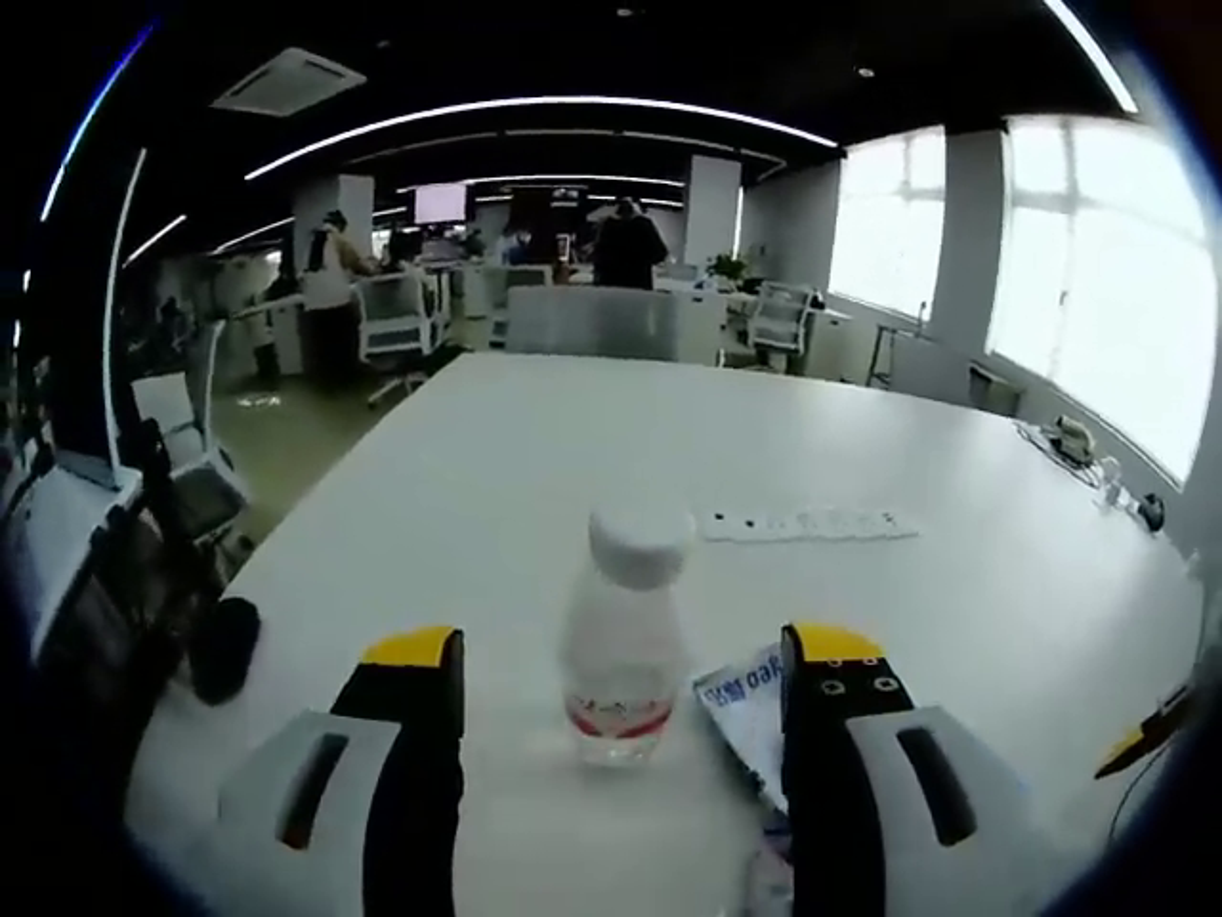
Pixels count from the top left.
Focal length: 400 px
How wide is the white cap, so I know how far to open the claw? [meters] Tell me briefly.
That'd be about 0.028 m.
